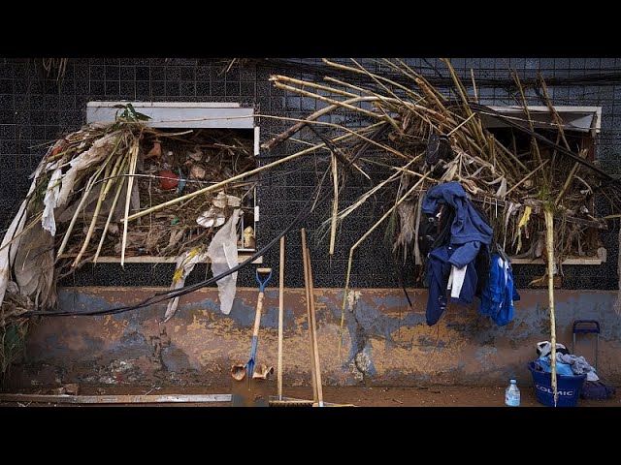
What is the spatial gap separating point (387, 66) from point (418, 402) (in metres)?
3.12

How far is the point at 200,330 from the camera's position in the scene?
223 inches

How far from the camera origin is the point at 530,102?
5707mm

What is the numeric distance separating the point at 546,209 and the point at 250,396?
2.87 meters

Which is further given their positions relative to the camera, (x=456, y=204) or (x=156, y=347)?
(x=156, y=347)

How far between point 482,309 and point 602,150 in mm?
2063

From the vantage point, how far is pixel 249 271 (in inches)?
225

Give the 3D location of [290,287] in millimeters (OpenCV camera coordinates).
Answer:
(-188, 519, 5707)

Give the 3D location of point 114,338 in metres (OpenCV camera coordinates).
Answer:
(-1.84, 0.99, 5.64)

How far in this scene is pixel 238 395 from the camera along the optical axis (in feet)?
15.8

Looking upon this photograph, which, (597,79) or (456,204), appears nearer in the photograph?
(456,204)

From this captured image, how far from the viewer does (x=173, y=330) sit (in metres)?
5.67

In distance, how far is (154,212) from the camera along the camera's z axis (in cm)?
581

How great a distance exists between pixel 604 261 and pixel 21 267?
5.30m

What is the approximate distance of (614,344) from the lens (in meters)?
5.73

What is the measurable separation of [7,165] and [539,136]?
4831 millimetres

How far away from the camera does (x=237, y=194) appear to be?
595cm

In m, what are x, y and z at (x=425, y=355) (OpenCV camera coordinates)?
(1.09, 1.16, 5.72)

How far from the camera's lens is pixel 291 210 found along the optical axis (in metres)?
5.70

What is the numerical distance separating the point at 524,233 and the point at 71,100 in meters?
4.40
